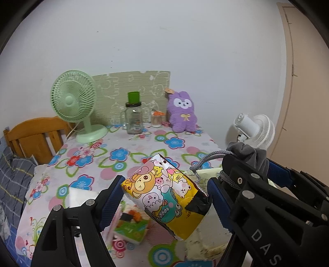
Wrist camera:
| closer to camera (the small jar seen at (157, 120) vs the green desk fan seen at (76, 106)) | The green desk fan. |
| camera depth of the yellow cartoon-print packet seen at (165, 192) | 10 cm. |
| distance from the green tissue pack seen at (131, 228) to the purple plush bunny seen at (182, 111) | 51 cm. |
